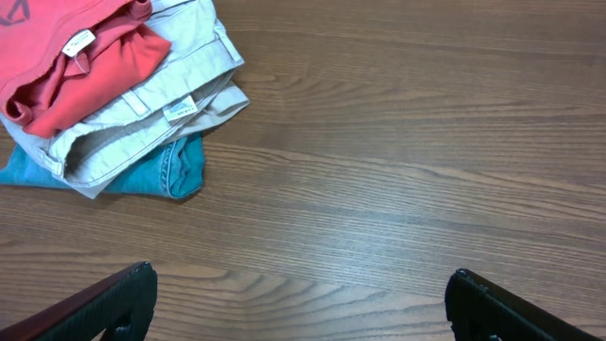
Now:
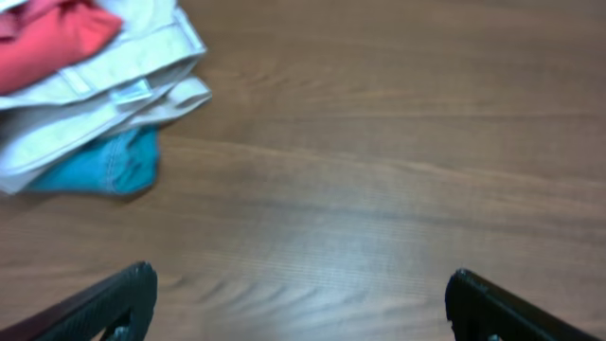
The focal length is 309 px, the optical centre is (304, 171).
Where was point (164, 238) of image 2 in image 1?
[212, 235]
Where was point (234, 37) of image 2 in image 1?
[269, 39]
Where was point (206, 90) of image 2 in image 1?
[245, 98]
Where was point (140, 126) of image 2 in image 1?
[188, 135]
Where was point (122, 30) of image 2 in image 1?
[170, 51]
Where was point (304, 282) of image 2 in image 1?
[332, 279]
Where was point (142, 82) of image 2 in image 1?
[189, 98]
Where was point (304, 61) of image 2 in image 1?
[337, 62]
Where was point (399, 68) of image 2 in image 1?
[432, 66]
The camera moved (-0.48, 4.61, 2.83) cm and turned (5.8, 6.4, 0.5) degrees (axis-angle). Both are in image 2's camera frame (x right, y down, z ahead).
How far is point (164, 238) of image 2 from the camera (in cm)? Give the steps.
In image 1: (212, 235)
Lens distortion: small
With the camera's turn undone = (212, 235) rotated by (-5.8, -6.4, -0.5) degrees = (171, 273)
Disparity in y = 273 - 238 = 35 px
Pixels from centre = 273 - 171 = 102 px
Depth = (focal length * move down - pixels from centre * move ahead) / disparity = (309 * 4.61 - 102 * 2.83) / 35 = (1424.49 - 288.66) / 35 = 1135.83 / 35 = 32.5 cm
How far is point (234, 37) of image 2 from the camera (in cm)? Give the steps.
In image 1: (269, 39)
Lens distortion: small
With the camera's turn undone = (269, 39) rotated by (-5.8, -6.4, -0.5) degrees = (234, 73)
Disparity in y = 73 - 37 = 36 px
Pixels from centre = 73 - 171 = -98 px
Depth = (focal length * move down - pixels from centre * move ahead) / disparity = (309 * 4.61 - (-98) * 2.83) / 36 = (1424.49 - (-277.34)) / 36 = 1701.83 / 36 = 47.3 cm
